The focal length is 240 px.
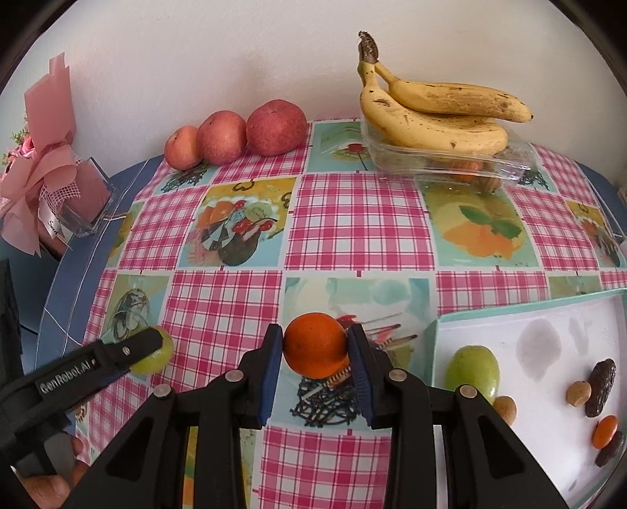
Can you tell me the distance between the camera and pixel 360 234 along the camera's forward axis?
19.8 centimetres

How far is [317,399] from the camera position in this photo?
0.492 feet

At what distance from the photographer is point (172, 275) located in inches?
8.66

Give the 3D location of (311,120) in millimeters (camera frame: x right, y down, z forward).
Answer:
(-2, -224, 311)

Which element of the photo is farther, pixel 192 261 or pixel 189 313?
pixel 192 261

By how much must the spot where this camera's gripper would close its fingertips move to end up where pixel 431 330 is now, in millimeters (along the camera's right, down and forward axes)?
(75, 3, 8)

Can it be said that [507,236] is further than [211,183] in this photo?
No

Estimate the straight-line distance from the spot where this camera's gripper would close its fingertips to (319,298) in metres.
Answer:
0.054

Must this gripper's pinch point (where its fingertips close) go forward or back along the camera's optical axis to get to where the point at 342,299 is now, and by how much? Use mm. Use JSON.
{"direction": "forward", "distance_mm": 49}

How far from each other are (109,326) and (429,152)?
385 millimetres

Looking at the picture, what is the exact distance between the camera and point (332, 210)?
216 mm

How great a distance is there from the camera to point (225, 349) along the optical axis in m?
0.178

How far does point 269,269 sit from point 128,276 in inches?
7.71

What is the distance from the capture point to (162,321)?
0.199 meters

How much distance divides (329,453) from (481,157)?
0.267m

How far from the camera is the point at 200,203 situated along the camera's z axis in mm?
259

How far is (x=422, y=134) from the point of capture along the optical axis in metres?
0.163

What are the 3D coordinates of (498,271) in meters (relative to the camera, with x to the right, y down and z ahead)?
(0.155, 0.002, 0.156)

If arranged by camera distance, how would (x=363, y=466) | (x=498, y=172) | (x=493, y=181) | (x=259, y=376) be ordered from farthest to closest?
(x=493, y=181) → (x=498, y=172) → (x=363, y=466) → (x=259, y=376)

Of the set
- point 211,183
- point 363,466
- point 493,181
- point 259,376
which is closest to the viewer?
point 259,376

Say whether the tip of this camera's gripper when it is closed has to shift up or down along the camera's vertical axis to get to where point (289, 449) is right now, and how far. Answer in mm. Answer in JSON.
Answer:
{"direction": "down", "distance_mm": 91}

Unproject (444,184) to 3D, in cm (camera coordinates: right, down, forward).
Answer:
(13.8, -8.8, 21.3)

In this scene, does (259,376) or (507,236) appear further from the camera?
(507,236)

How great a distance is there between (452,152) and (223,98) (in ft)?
1.086

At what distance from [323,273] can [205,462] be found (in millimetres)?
160

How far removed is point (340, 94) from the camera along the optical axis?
0.271 m

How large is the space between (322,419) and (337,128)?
336 mm
